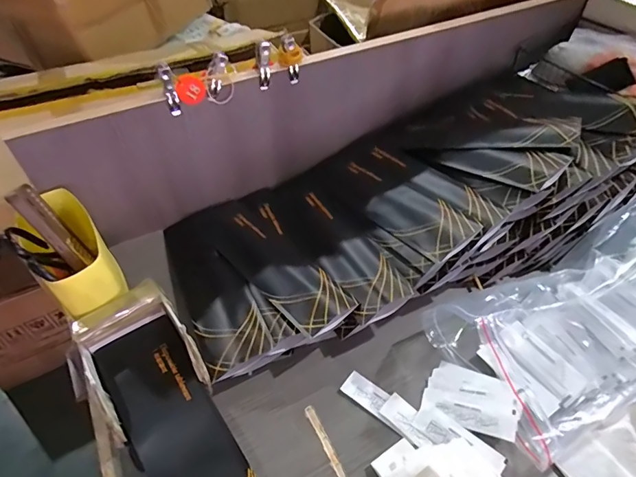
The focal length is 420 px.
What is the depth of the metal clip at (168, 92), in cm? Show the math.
Edges: (160, 63), (179, 115)
Real span ≈ 6.7 cm
Span in pixels = √((179 − 160)² + (115 − 63)²) = 55 px
Distance = focal length × real span / span in pixels = 420 × 6.7 / 55 = 51.2 cm
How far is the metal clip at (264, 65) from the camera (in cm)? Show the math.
Edges: (263, 40), (263, 90)
Real span ≈ 6.4 cm
Span in pixels = 90 − 40 = 50 px
Distance = focal length × real span / span in pixels = 420 × 6.4 / 50 = 53.8 cm
